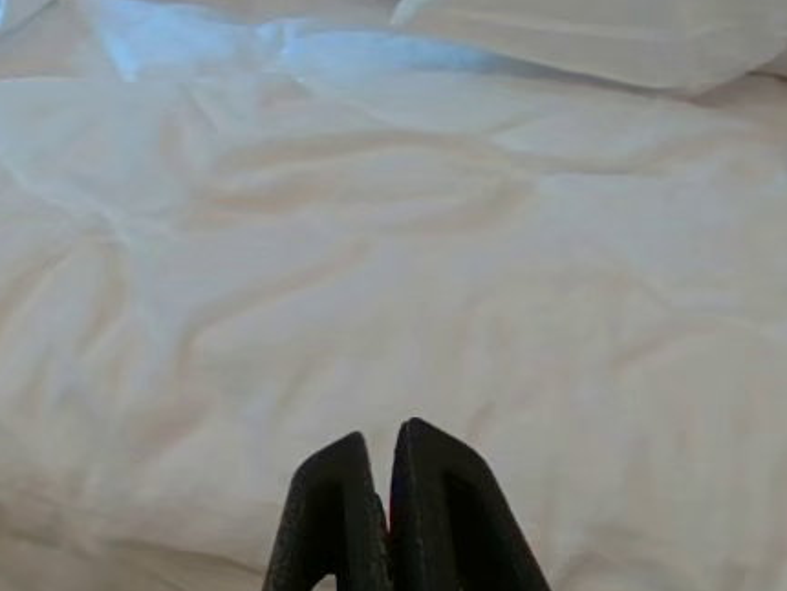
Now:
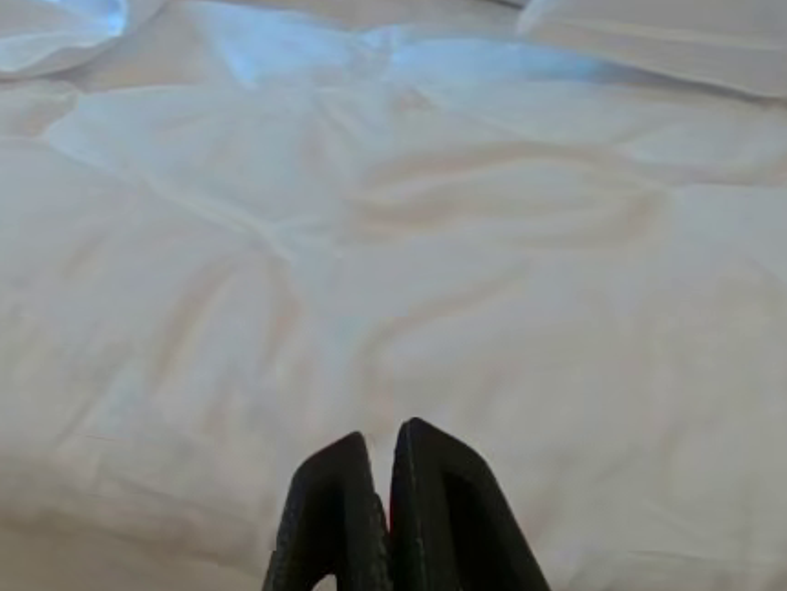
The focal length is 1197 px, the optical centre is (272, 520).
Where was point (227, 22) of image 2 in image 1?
[117, 15]
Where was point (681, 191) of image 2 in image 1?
[547, 180]
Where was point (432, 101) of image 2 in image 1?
[311, 92]
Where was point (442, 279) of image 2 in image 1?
[275, 264]
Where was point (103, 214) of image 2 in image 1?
out of view
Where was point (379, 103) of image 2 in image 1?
[253, 94]
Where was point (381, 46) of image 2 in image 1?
[272, 39]
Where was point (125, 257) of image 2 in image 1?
out of view
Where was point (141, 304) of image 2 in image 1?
out of view
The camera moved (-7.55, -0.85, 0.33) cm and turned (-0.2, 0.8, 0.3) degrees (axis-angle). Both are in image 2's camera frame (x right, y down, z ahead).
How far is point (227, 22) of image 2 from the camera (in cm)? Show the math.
In image 1: (117, 15)
Lens distortion: small
With the camera's turn undone = (117, 15) rotated by (0.2, -0.8, -0.3) degrees = (97, 10)
Parallax in x = 97 - 227 = -130 px
Pixels from centre = 97 - 272 = -175 px
Depth = (focal length * move right - pixels from centre * move ahead) / parallax = (1197 * (-7.55) - (-175) * 0.33) / (-130) = (-9037.35 - (-57.75)) / (-130) = -8979.6 / (-130) = 69.1 cm
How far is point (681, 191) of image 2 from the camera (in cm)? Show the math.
In image 1: (547, 180)
Lens distortion: small
With the camera's turn undone = (547, 180) rotated by (0.2, -0.8, -0.3) degrees = (528, 175)
Parallax in x = 528 - 681 = -153 px
Pixels from centre = 528 - 272 = 256 px
Depth = (focal length * move right - pixels from centre * move ahead) / parallax = (1197 * (-7.55) - 256 * 0.33) / (-153) = (-9037.35 - 84.48) / (-153) = -9121.83 / (-153) = 59.6 cm
